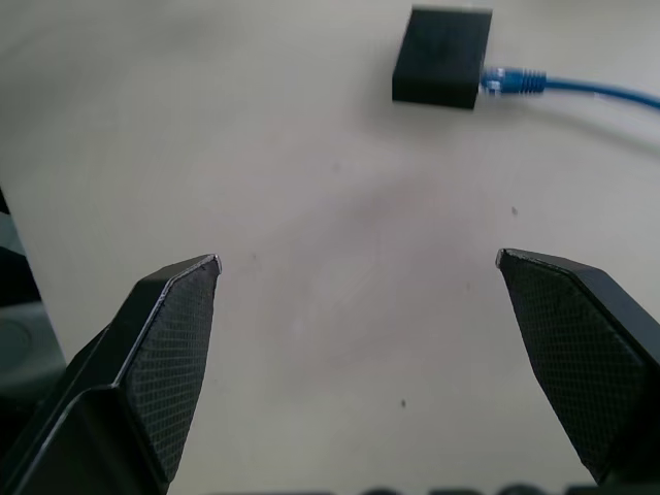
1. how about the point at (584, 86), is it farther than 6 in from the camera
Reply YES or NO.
YES
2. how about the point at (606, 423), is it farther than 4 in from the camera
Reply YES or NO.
NO
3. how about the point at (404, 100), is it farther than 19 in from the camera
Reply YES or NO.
NO
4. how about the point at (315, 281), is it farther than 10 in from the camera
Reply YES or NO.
NO
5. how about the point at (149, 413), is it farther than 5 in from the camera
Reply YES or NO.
NO
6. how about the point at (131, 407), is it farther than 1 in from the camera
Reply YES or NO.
YES
